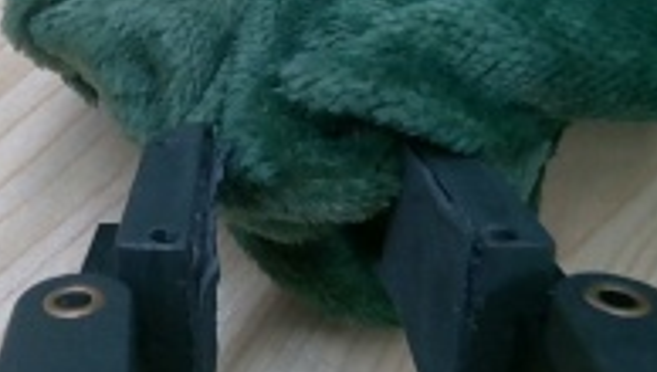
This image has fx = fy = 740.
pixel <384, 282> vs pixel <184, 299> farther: Pixel <384, 282>
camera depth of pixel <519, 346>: 0.08 m
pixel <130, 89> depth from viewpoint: 0.09 m
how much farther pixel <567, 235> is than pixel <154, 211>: 0.07 m
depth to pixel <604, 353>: 0.07 m
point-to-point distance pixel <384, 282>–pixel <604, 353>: 0.04 m
